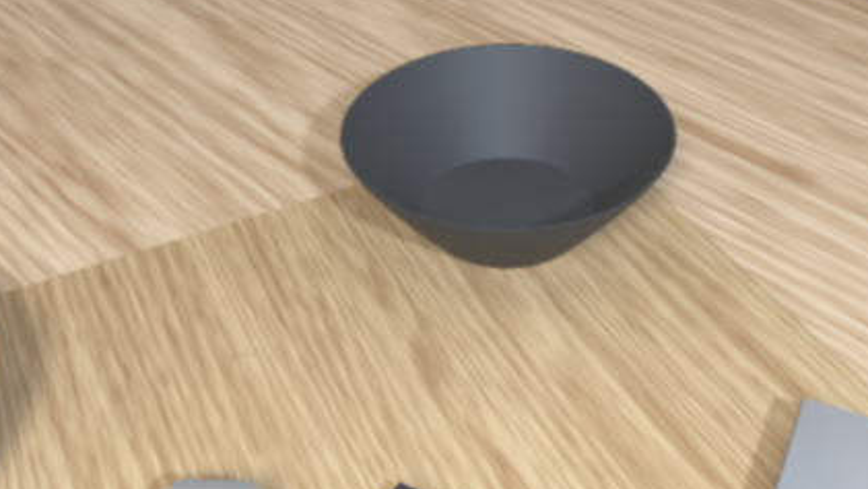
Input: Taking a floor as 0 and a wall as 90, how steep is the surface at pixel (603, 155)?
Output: 53 deg
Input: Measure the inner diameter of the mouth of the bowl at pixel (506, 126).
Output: 13 centimeters
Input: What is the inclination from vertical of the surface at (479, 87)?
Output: 35 deg
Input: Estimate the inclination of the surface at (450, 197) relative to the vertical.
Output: 90 deg
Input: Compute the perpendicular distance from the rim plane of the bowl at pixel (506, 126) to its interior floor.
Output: 4 centimeters
